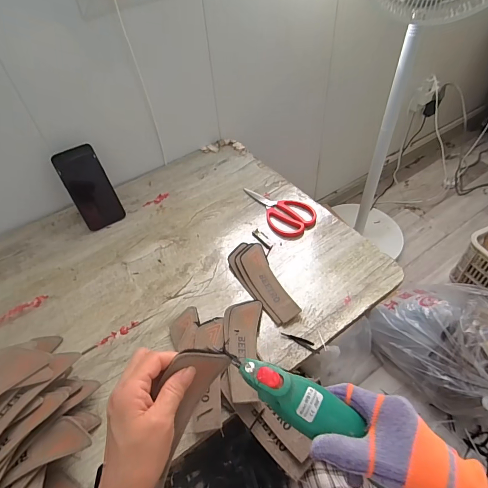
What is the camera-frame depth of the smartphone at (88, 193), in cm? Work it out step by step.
Edge pixels: (69, 149), (109, 225)
Real size across the view ≈ 18.2 cm
Apparent size = √((109 - 69)² + (225 - 149)²) = 86 px
Focal length ≈ 330 px
Distance = focal length × real size / apparent size = 330 × 18.2 / 86 = 69.8 cm
